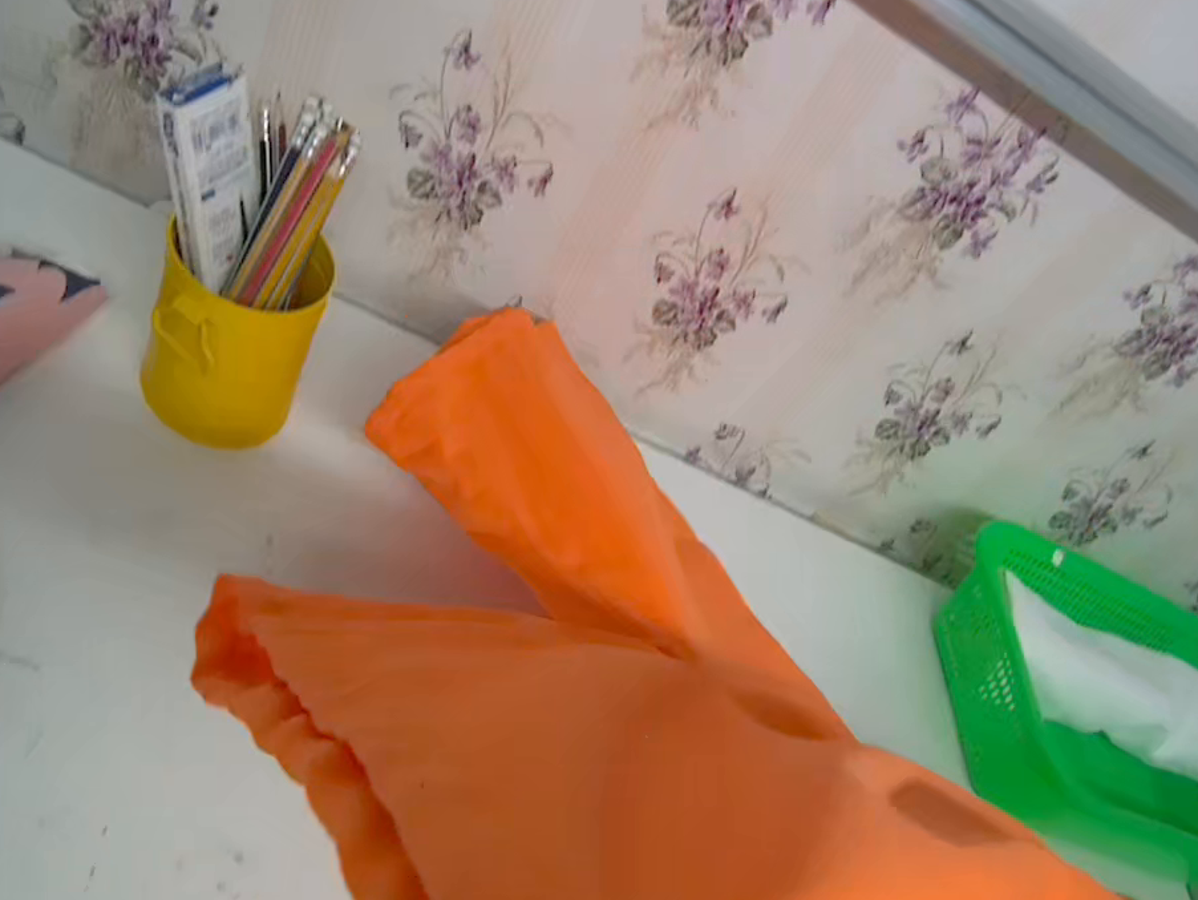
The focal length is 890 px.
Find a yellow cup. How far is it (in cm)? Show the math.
Pixel: (222, 360)
Opposite edges: (152, 320), (307, 350)
Size in the image = √((307 - 152)² + (350 - 320)²) = 158 px
Actual size ≈ 8.5 cm
Distance = focal length × actual size / size in the image = 890 × 8.5 / 158 = 47.9 cm
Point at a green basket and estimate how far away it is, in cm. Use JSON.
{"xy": [1037, 777], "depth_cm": 68.6}
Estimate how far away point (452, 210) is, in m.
0.660
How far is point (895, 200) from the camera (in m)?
0.643
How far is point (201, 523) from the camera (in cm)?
52.8
